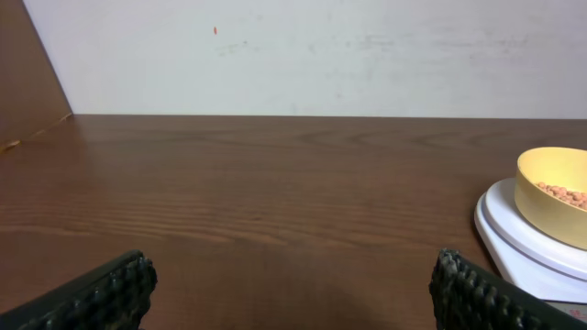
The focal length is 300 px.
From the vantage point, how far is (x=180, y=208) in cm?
36.9

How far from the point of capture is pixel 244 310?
25.3 centimetres

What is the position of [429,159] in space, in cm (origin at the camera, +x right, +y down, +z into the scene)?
(20.7, -0.9, 45.7)

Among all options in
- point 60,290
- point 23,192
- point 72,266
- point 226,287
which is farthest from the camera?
point 23,192

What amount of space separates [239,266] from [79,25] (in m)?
0.560

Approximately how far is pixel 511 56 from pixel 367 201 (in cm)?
41.4

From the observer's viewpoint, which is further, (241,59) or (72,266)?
(241,59)

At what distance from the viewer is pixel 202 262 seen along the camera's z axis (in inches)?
11.69

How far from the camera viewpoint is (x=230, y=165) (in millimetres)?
455

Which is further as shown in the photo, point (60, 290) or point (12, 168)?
point (12, 168)

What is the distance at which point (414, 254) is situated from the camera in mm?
301

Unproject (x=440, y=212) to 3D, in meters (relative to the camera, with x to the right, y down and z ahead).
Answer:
(0.174, 0.056, 0.355)

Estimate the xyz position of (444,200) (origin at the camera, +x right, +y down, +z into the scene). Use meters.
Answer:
(0.188, 0.044, 0.374)

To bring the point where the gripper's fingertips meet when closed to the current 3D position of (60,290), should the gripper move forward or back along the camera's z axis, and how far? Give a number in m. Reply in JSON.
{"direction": "back", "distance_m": 0.029}

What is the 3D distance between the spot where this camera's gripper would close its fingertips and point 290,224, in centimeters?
25.0

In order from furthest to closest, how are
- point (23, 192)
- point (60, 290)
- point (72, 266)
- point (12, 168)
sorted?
point (12, 168), point (23, 192), point (72, 266), point (60, 290)

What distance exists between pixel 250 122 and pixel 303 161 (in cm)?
18.2

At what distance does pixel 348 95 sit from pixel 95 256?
0.478 meters

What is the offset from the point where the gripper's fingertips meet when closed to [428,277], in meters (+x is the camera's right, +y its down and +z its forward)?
(0.126, 0.071, 0.182)

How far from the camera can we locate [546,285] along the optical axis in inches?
9.66

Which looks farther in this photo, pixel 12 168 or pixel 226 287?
pixel 12 168

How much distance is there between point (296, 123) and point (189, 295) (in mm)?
385

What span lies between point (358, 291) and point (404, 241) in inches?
3.29

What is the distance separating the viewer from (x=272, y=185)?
0.408 meters

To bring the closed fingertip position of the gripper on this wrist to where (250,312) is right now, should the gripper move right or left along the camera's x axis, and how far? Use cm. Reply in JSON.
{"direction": "left", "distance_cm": 3.7}

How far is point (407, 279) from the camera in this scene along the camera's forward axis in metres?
0.276

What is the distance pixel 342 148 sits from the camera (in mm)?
491
